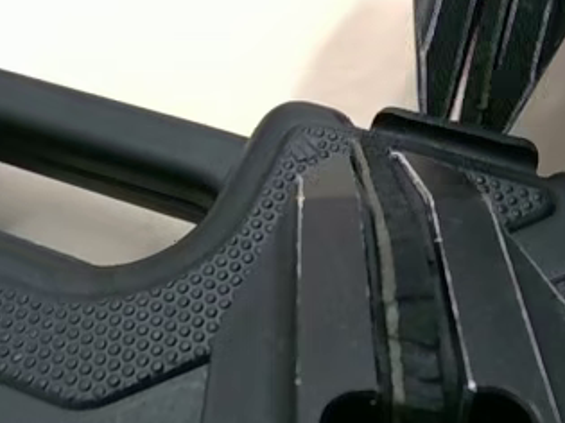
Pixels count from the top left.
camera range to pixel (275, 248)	7.9cm
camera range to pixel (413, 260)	6.9cm
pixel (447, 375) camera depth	5.9cm
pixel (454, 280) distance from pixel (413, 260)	0.5cm
